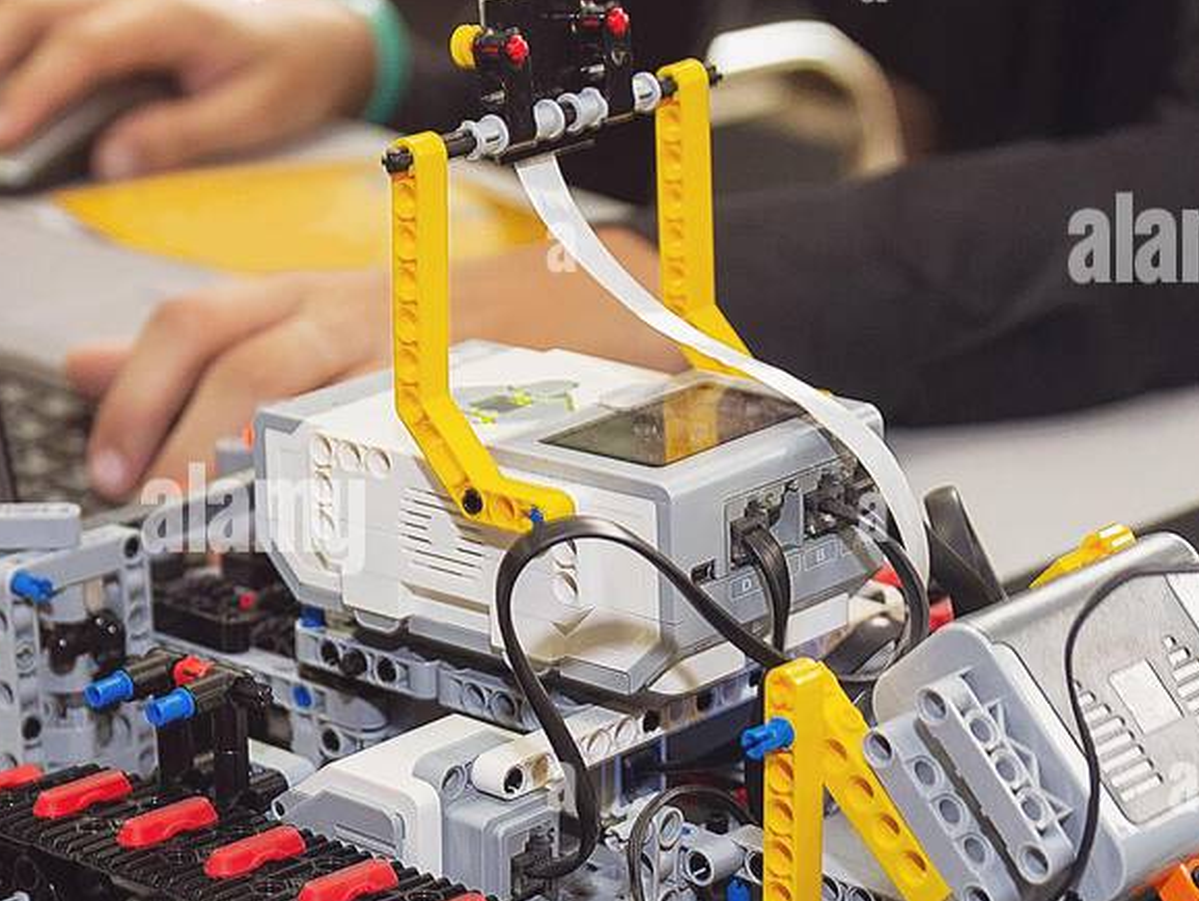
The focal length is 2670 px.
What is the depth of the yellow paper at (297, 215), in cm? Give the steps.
Edges: (73, 221), (524, 203)
Actual size ≈ 24.2 cm
Size in pixels = sqrt((524 - 73)^2 + (221 - 203)^2) = 451 px
Depth = focal length * actual size / size in pixels = 2670 * 24.2 / 451 = 143.3 cm
